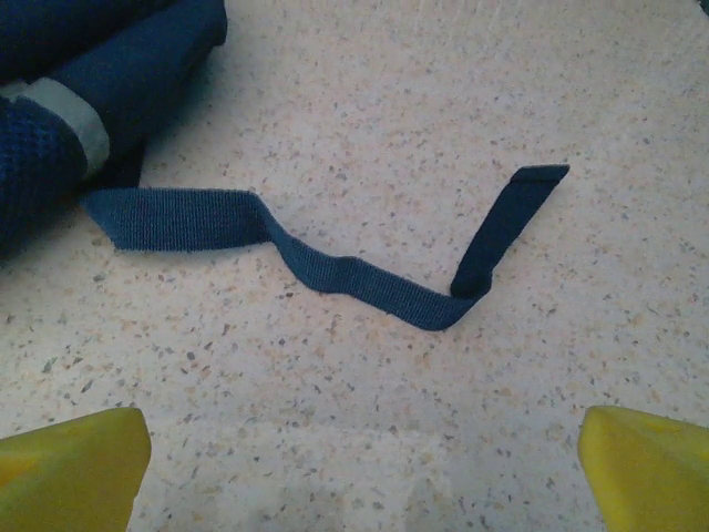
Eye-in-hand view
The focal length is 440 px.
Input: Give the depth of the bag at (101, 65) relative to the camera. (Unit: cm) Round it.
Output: 16
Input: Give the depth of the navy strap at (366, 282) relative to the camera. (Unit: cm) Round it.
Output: 17
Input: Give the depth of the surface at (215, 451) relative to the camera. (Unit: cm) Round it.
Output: 14
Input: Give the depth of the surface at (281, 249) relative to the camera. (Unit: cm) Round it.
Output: 18
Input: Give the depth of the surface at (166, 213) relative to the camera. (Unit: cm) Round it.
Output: 17
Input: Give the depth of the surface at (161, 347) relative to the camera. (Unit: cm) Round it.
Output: 16
